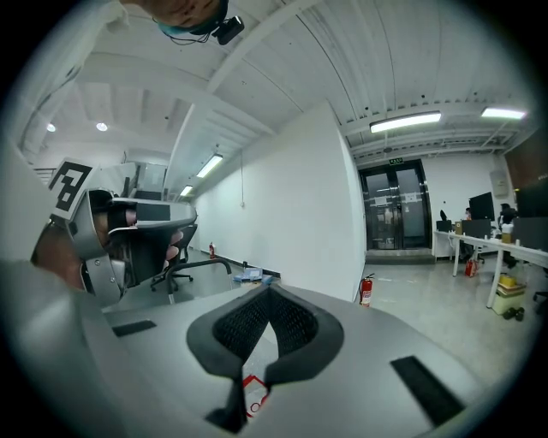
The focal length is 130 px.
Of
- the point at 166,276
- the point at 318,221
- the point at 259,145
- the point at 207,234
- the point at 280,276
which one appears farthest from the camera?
the point at 207,234

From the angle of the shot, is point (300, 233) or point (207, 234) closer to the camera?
point (300, 233)

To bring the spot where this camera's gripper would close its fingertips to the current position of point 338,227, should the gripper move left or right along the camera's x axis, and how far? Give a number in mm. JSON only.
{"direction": "right", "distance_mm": 753}

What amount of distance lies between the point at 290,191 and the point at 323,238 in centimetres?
78.1

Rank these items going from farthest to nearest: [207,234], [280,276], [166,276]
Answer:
[207,234] > [280,276] > [166,276]

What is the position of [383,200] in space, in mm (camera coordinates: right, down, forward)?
(2995, -567, 2869)

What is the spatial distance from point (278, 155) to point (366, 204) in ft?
9.502

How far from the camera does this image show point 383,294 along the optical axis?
1.392 m

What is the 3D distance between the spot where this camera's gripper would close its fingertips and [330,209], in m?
1.506

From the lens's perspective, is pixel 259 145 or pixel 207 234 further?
pixel 207 234

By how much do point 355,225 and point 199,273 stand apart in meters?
2.635

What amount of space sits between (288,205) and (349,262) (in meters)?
1.057

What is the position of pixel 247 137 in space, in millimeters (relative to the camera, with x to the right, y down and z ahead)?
(-477, -1633, 2231)

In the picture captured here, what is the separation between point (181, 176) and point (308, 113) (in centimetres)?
372.6

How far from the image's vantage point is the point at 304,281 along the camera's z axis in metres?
1.633

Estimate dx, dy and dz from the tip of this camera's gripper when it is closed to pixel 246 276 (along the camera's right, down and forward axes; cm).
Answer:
(-35.8, 71.4, 159.3)

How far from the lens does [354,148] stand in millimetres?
2356

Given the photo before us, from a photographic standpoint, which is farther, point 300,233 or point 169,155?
point 169,155

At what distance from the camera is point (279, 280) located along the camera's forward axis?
1.860m

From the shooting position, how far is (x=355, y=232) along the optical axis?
139.4cm

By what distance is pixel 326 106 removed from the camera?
138.1cm

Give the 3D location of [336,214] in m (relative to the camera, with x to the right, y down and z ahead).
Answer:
(0.731, -0.082, 1.383)

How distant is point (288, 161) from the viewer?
181.6cm

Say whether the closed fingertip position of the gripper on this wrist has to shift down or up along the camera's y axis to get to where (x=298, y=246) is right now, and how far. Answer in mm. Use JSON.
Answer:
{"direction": "down", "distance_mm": 288}

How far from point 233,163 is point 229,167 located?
0.471 feet

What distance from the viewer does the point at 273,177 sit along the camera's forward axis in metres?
1.996

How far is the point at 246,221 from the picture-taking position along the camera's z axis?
242.5 cm
